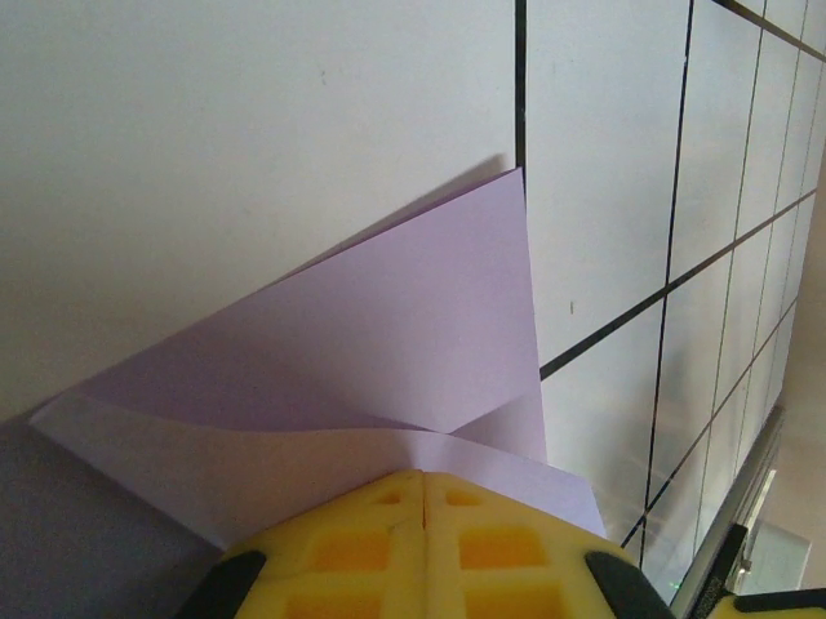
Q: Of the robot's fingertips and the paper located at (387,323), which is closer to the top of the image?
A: the paper located at (387,323)
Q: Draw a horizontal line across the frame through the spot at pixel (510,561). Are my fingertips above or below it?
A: above
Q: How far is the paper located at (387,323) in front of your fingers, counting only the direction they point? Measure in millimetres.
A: 7 mm
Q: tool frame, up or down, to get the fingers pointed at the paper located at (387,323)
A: up
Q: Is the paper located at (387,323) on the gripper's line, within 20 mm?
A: nope
